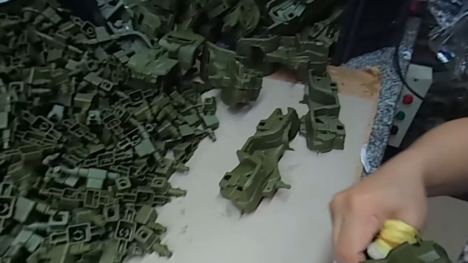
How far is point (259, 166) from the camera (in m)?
0.373
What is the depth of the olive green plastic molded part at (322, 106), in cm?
46.8
